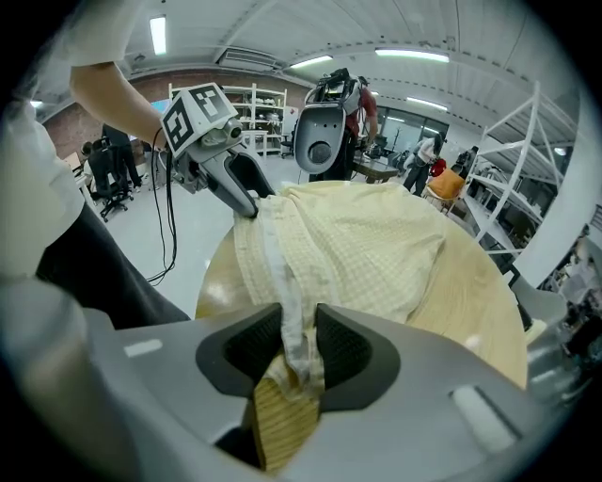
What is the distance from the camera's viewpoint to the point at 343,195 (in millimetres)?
274

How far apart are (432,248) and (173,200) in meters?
2.568

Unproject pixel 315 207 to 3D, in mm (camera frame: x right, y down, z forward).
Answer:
(24, -47, 232)

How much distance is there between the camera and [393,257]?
163 mm

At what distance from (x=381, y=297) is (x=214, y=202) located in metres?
2.006

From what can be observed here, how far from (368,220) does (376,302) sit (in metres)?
0.136

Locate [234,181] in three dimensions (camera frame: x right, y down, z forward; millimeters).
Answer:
(-88, -73, 173)

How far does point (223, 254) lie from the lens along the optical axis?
0.164 metres

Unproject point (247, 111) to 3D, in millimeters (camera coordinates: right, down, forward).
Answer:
(-1447, -3400, 3001)

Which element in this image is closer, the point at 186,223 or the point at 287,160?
the point at 186,223

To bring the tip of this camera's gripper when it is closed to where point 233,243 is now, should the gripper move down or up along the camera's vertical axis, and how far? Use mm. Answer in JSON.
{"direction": "up", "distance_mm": 44}

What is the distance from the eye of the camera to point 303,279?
0.128 metres

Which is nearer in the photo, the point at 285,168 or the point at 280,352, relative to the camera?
the point at 280,352

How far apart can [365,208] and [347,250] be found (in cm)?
12.3

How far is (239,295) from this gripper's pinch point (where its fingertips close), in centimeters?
5.4

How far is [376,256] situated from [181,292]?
1.189 metres

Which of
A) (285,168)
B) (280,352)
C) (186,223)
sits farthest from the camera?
(285,168)

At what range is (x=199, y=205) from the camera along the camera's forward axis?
62.09 inches

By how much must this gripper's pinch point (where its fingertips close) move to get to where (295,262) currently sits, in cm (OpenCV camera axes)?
(0.2, -2.7, 3.5)

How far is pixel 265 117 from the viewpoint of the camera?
3.253 metres

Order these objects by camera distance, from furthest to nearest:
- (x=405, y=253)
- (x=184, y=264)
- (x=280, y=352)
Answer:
(x=184, y=264), (x=405, y=253), (x=280, y=352)

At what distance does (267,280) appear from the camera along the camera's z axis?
0.424 ft

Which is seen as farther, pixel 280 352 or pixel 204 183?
pixel 204 183

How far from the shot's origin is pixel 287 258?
0.478 feet

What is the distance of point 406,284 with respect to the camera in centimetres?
13.4

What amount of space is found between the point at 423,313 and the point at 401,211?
0.203 meters

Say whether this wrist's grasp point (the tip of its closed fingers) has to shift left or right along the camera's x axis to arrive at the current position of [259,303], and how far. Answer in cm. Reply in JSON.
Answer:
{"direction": "left", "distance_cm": 3.2}
